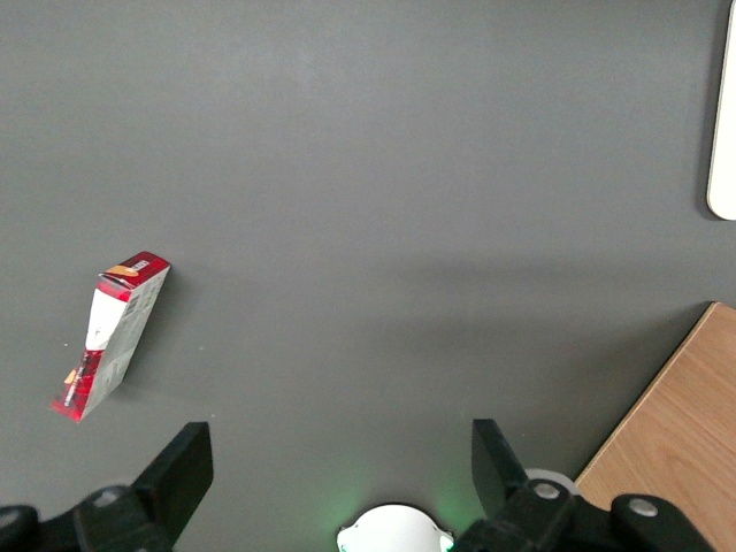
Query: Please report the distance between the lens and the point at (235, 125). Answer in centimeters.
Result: ~54.8 centimeters
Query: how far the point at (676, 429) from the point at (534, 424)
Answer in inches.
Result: ~7.0 inches
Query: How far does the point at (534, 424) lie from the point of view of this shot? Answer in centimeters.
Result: ~65.5 centimeters
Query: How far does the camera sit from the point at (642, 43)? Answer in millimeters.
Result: ~503 millimeters
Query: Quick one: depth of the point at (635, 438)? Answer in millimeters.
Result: ~602 millimeters
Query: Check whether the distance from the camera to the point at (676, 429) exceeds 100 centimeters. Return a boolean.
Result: false
